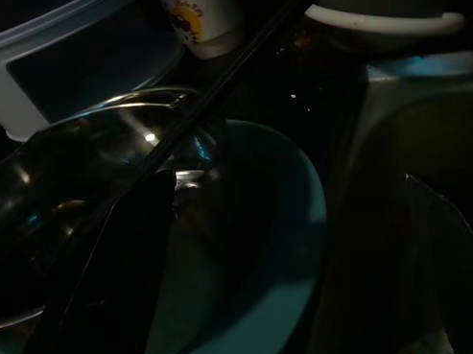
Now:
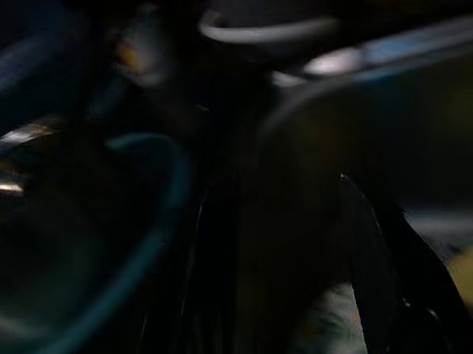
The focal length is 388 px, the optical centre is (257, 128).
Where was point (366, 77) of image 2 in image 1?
out of view
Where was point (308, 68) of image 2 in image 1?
[414, 68]
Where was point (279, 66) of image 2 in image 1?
[378, 61]
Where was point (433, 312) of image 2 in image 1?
on the gripper
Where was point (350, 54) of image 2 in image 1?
[468, 59]
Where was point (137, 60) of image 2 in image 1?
[199, 27]
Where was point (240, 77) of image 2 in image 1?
[331, 66]
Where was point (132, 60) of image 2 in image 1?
[194, 26]
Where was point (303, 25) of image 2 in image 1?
[425, 19]
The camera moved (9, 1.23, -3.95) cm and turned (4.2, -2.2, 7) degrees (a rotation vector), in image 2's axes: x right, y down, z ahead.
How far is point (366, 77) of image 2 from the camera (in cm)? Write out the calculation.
Match in image 1: out of view, so can't triangulate
Estimated depth ≈ 33.7 cm
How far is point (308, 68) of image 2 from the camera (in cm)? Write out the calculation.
Match in image 1: (414, 68)
Lens distortion: small
Without the rotation = (414, 68) rotated by (-4.2, 2.2, -7) degrees = (423, 76)
Disparity in x = 423 - 308 = 115 px
Pixels from centre = 423 - 257 = 166 px
Depth = (focal length · move right - pixels from centre · move ahead) / disparity = (388 · 9 - 166 · (-3.95)) / 115 = (3492 - (-655.7)) / 115 = 4147.7 / 115 = 36.1 cm
